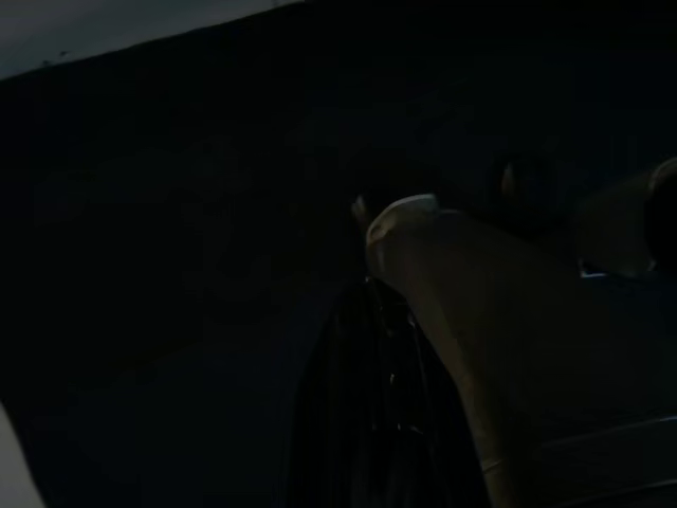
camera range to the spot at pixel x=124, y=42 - 57.1 cm
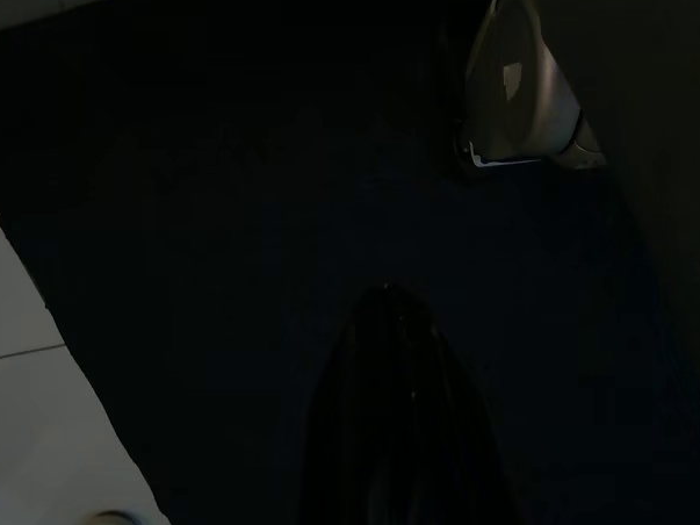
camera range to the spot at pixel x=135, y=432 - 71.3 cm
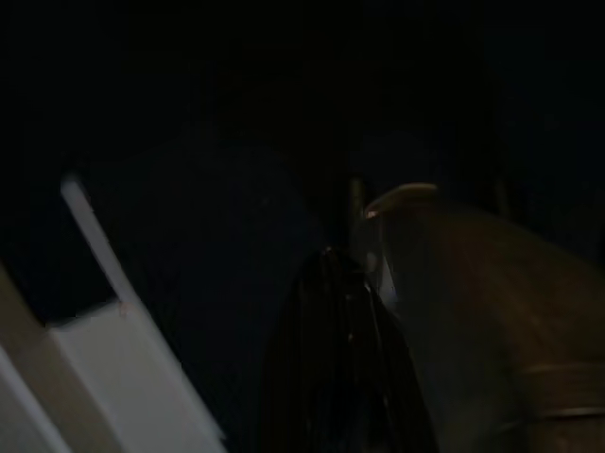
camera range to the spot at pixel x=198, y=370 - 68.5 cm
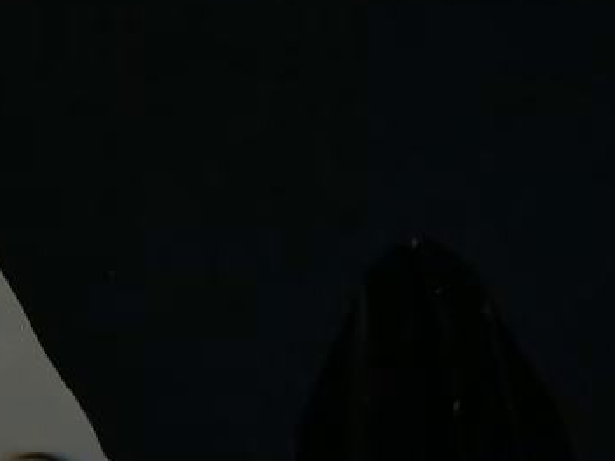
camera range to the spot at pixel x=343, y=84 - 56.1 cm
